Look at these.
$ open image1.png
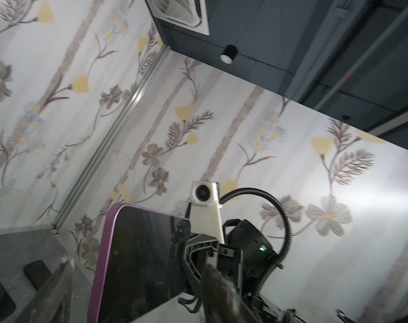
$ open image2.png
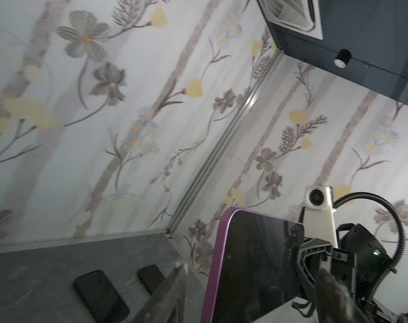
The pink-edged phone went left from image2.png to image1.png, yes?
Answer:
yes
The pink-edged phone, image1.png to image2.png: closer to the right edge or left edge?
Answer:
right edge
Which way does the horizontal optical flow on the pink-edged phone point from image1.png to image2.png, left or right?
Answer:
right
